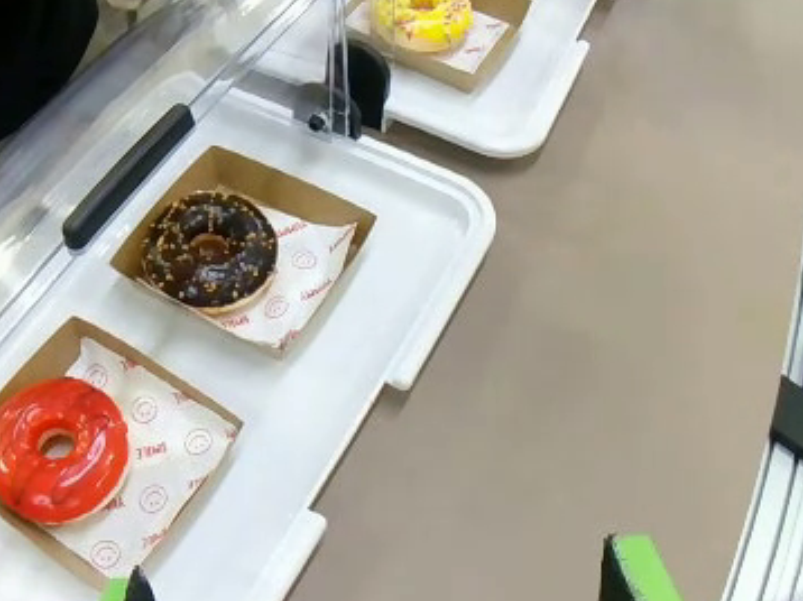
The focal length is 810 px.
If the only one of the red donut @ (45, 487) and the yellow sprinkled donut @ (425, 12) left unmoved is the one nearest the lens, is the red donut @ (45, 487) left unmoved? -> yes
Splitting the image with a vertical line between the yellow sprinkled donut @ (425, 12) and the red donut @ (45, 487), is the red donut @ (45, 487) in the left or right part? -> left
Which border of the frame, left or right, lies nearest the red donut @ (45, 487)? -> left
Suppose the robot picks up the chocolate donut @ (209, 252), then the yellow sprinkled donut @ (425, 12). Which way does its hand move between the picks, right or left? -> right
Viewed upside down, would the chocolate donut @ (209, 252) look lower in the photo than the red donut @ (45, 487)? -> yes
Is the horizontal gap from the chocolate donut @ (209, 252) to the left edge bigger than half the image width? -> no
